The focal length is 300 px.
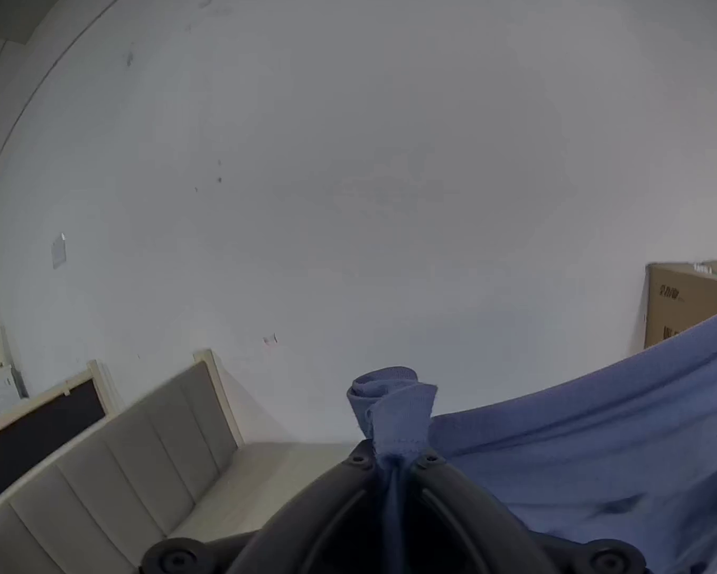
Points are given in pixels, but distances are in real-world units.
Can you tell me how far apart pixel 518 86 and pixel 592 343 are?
2.701ft

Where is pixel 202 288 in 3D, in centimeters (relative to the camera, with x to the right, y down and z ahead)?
(-54.8, -0.4, 96.9)

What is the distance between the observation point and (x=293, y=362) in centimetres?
93.8

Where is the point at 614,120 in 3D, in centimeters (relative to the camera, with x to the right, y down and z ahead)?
(76.7, -55.1, 60.7)

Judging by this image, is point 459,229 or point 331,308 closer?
point 459,229

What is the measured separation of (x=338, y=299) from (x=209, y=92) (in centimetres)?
89.2

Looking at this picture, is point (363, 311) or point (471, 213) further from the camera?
point (363, 311)

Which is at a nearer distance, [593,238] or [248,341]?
[593,238]

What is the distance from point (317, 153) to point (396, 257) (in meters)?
0.385

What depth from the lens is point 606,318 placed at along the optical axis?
28.06 inches

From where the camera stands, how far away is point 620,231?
666 mm

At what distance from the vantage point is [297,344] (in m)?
0.926

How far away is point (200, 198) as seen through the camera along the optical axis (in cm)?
92.5

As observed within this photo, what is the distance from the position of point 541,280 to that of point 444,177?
40.3cm

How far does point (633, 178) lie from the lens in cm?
62.4

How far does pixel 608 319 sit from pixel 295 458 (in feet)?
3.659

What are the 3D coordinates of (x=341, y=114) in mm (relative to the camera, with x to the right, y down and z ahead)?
(-60, -505, 797)

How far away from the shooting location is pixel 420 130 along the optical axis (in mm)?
760

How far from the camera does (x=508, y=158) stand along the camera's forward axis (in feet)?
2.363

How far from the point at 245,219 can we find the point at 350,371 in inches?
22.82

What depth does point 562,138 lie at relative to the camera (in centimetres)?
66.9
